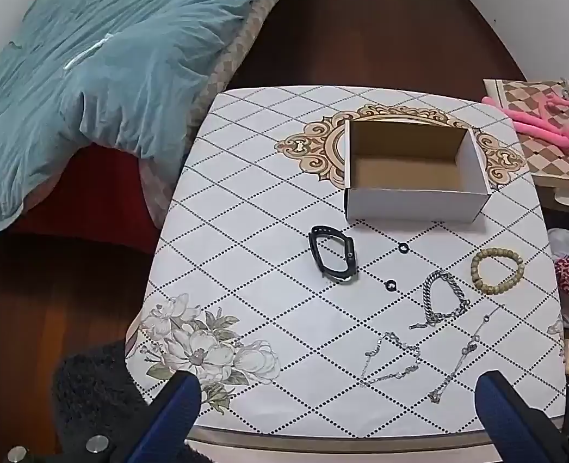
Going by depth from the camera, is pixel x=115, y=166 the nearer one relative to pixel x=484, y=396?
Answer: no
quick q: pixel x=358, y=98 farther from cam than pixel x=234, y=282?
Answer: yes
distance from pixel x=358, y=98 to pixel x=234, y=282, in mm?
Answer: 386
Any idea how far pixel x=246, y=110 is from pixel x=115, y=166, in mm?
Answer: 258
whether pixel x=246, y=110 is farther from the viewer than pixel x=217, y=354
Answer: yes
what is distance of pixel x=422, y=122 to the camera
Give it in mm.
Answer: 513
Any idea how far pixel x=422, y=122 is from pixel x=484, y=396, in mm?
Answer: 518
